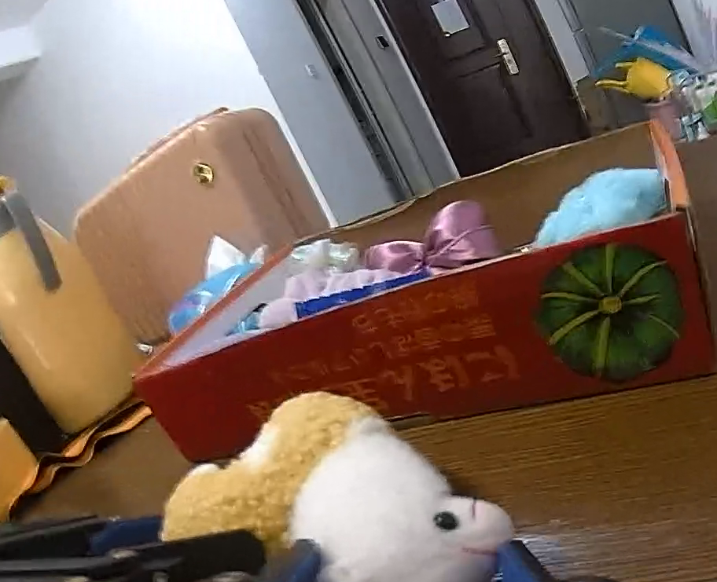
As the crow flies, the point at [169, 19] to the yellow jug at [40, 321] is 282.2 cm.
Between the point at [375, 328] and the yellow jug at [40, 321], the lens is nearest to the point at [375, 328].
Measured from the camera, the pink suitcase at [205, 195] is 67.0 cm away.
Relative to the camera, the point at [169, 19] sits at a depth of 286.0 cm.
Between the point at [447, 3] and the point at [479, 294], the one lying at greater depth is the point at [447, 3].
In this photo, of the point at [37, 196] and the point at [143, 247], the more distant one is the point at [37, 196].
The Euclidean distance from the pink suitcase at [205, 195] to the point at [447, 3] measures 447.8 cm.
